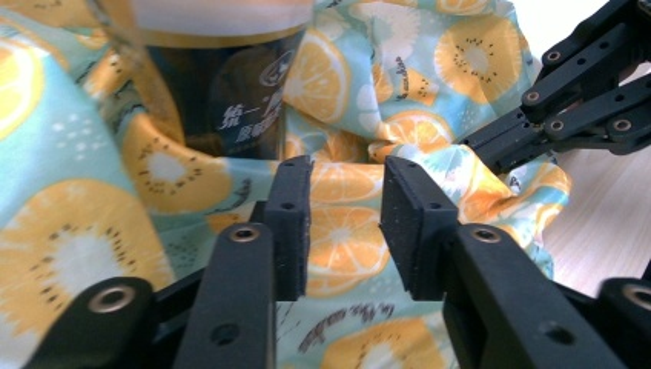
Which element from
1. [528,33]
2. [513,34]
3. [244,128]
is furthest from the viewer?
[528,33]

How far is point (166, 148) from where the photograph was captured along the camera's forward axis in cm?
11.6

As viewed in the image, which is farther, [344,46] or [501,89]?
[501,89]

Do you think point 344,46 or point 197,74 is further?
point 344,46

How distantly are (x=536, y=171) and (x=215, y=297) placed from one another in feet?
0.52

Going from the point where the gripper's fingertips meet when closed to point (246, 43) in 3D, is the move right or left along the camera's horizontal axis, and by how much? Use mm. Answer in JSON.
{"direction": "left", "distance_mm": 24}

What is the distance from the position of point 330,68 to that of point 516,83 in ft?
0.34

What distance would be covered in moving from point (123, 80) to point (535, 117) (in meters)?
0.19

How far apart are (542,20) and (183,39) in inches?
14.91

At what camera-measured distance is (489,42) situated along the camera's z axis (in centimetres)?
18.0

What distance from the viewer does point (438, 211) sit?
7.9 centimetres

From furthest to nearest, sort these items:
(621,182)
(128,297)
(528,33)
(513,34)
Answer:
(528,33), (621,182), (513,34), (128,297)

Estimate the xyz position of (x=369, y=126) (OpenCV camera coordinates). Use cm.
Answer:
(2.0, -2.7, 15.7)

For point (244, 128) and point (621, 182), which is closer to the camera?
point (244, 128)

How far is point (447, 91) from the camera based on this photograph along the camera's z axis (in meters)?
0.19

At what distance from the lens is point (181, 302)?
0.07 metres

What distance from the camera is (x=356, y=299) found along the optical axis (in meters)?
0.14

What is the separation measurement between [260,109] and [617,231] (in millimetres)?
254

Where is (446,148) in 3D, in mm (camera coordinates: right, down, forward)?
(54, -16, 149)

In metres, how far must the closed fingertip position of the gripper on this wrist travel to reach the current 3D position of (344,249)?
0.04

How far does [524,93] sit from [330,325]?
14.6 centimetres

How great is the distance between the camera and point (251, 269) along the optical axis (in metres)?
0.06

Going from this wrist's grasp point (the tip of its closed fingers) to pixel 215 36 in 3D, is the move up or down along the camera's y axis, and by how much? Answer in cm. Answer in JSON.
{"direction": "up", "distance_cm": 2.9}

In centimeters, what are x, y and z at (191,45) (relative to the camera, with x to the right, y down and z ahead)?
(-3.1, -3.2, 7.7)

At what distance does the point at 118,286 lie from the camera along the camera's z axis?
0.201 ft

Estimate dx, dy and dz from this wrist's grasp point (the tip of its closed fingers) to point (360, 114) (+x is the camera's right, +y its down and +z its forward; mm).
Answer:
(11, -28, 47)

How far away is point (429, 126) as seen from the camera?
0.584 feet
